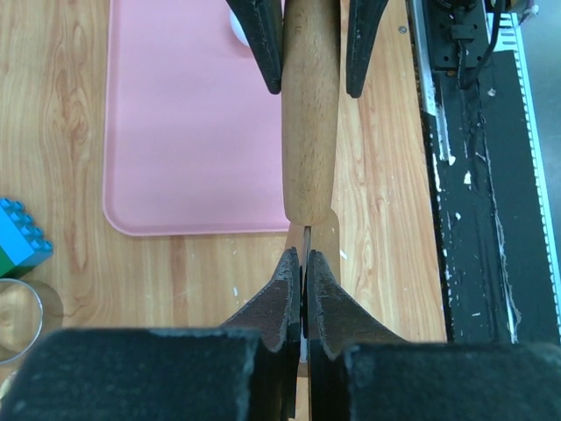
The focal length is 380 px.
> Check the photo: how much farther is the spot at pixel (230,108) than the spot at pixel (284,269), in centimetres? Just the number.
28.5
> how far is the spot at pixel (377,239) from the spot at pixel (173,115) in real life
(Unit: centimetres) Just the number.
24.7
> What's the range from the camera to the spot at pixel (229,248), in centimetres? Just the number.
38.3
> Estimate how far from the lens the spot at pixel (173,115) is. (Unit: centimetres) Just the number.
40.1
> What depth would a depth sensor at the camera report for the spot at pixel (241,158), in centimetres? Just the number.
39.6
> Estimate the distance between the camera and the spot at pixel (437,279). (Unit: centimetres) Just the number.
38.5
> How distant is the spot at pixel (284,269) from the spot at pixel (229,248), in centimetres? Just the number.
27.0
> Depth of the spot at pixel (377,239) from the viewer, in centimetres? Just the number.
38.9
